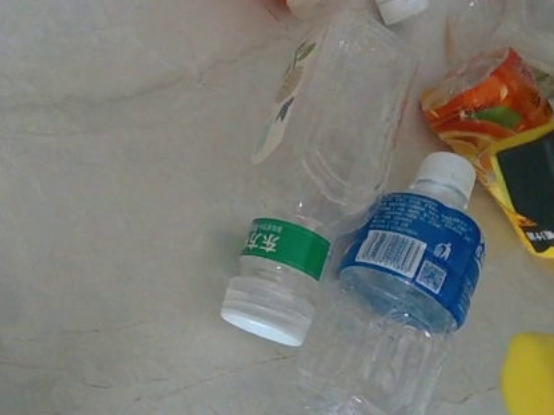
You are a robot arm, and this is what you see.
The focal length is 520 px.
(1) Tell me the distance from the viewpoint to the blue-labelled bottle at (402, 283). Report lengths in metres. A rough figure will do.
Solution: about 0.25 m
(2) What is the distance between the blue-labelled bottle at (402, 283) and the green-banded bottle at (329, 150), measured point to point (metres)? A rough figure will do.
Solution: about 0.07 m
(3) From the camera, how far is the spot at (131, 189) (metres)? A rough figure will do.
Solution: about 0.25 m
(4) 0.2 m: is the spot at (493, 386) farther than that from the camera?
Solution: yes
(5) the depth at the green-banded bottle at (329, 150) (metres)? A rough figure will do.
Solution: about 0.24 m
